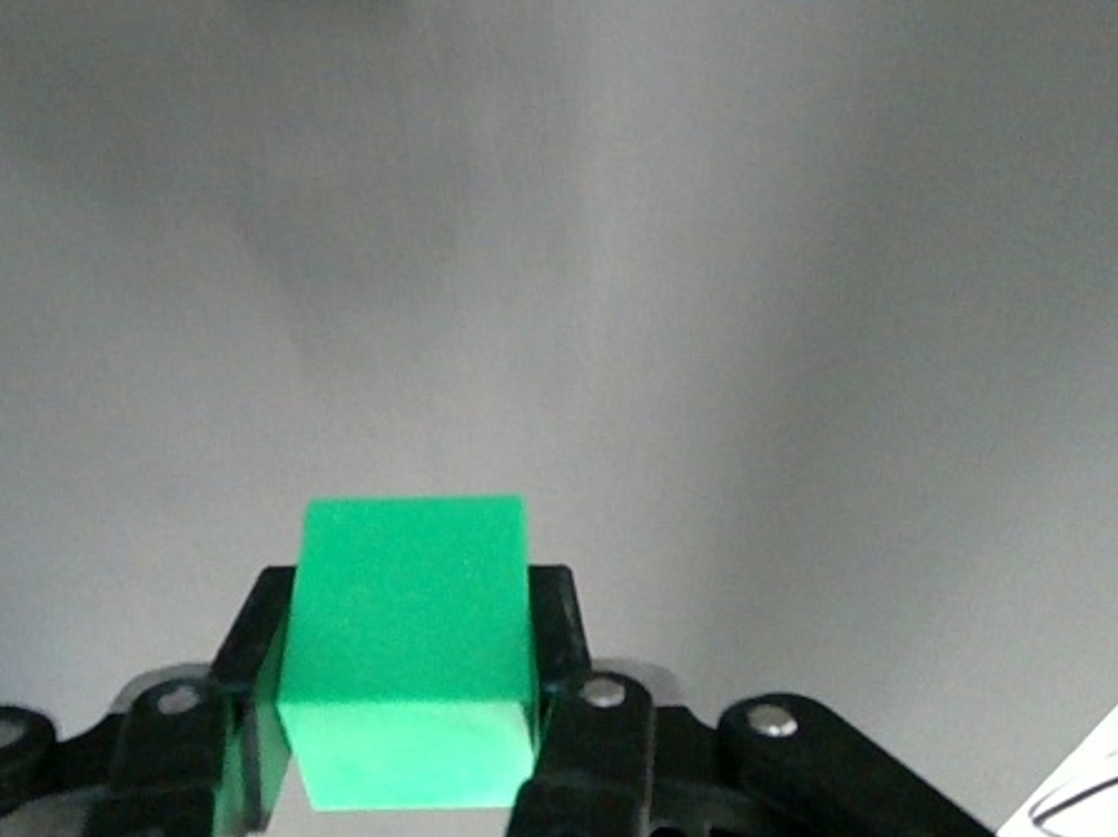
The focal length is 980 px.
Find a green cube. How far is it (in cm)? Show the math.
Location: (407, 687)
Edges: (407, 499), (407, 808)
Size in pixels = 808 - 499 = 309 px
Actual size ≈ 4.5 cm
Depth = focal length × actual size / size in pixels = 980 × 4.5 / 309 = 14.3 cm
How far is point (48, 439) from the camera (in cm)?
31.1
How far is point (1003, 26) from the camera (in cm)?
21.8
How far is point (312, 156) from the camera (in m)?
0.24
